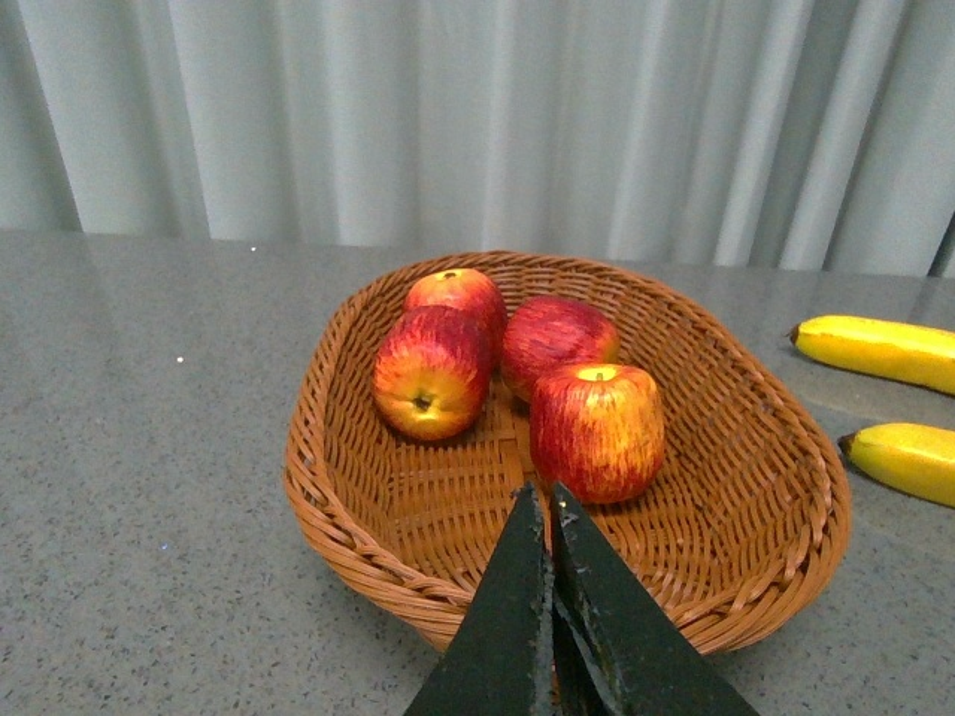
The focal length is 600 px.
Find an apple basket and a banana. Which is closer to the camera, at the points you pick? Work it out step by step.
Apple basket: pixel (734, 540), depth ≈ 26.5 cm
Banana: pixel (906, 455), depth ≈ 32.3 cm
Compare the depths: 26.5 < 32.3
Closer: apple basket
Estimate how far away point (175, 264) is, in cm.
59.6
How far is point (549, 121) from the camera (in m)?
0.621
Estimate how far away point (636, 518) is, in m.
0.291
